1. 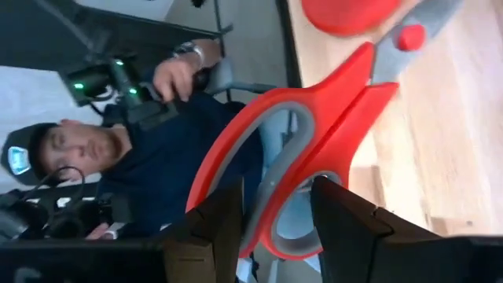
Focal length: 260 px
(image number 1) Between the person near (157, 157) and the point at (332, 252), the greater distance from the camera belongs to the person near (157, 157).
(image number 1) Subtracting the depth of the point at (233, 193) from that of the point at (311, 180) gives 0.8 inches.
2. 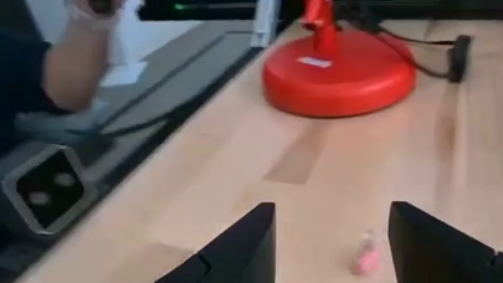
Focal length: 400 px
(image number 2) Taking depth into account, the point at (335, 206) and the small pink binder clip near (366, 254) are 1.8 inches apart.
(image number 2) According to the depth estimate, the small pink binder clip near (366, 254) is 8.1 inches from the camera.
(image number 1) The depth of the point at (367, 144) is 11.8 inches.
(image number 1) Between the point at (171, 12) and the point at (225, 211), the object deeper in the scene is the point at (171, 12).
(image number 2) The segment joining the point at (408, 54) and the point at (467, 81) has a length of 2.3 inches.
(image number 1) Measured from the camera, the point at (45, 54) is 59.4 inches away.
